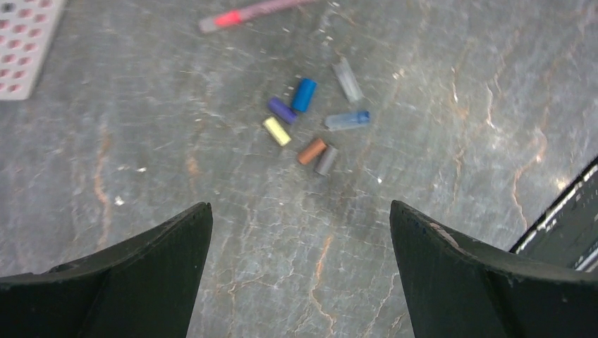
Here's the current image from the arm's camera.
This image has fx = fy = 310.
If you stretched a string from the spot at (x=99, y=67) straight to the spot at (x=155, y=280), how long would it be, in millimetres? 312 millimeters
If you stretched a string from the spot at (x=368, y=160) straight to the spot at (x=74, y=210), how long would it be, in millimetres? 335 millimeters
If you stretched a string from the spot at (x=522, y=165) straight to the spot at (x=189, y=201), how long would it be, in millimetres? 353 millimeters
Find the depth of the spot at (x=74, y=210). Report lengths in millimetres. 345 millimeters
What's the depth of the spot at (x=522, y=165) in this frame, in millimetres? 309 millimeters
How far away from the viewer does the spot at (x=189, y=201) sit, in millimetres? 335 millimeters
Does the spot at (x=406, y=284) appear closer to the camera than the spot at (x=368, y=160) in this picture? yes
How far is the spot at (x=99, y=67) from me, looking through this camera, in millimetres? 314 millimeters
